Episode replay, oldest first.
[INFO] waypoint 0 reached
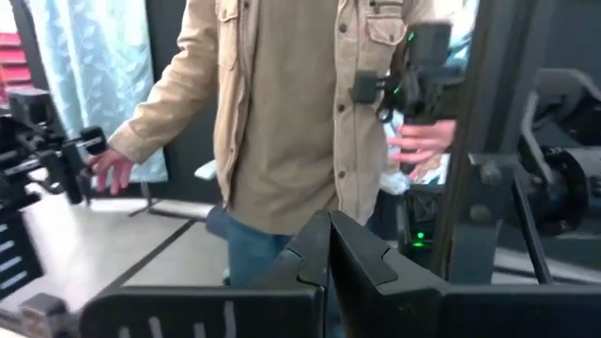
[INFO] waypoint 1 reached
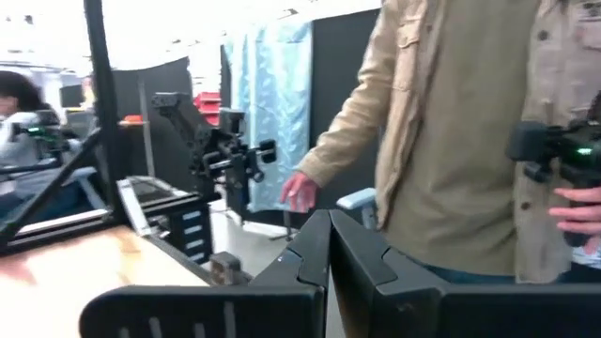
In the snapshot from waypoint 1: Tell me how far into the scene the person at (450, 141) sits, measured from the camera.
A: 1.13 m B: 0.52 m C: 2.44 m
B: 0.52 m
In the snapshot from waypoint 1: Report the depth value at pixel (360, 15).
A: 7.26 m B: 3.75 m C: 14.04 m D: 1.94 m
D: 1.94 m
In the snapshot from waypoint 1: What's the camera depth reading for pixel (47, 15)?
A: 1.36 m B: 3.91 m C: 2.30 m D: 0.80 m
B: 3.91 m
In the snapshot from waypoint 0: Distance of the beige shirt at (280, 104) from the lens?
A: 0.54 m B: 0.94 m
A: 0.54 m
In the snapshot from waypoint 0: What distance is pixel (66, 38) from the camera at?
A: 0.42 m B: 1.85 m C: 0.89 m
B: 1.85 m
